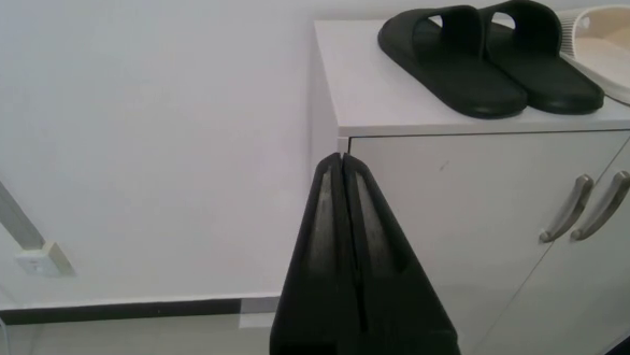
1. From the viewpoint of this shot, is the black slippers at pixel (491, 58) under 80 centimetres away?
Yes
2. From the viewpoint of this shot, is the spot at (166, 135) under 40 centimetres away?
No
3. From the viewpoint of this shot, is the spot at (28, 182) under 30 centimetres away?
No
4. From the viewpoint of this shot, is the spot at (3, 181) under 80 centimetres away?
Yes
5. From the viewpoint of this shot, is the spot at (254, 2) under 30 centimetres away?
No
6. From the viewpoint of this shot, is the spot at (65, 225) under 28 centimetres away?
No
